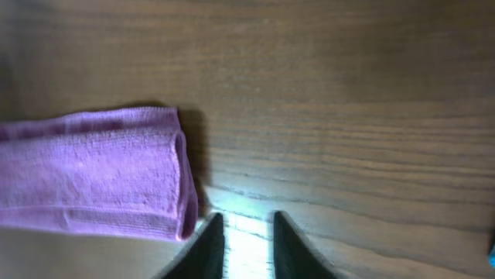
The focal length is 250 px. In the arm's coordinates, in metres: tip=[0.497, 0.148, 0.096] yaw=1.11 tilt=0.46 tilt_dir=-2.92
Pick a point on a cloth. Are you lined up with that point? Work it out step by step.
Cloth: pixel (92, 174)
Where the gripper would land: (285, 174)
Error right in the image ≈ -0.186 m
Error up in the image ≈ -0.013 m
Image right, in the arm's axes = (cos(yaw), sin(yaw)) = (cos(1.11), sin(1.11)) = (0.445, 0.896)
Image up, in the arm's axes = (-sin(yaw), cos(yaw)) = (-0.896, 0.445)
Move = error right * image right + error up * image up = -0.186 * (0.445, 0.896) + (-0.013) * (-0.896, 0.445) = (-0.071, -0.172) m
Goal = tip + move = (0.497, 0.148) + (-0.071, -0.172) = (0.426, -0.024) m
Distance to move = sqrt((-0.071)^2 + (-0.172)^2) = 0.186 m
Lined up (within 0.02 m)? 0.186 >= 0.02, so no
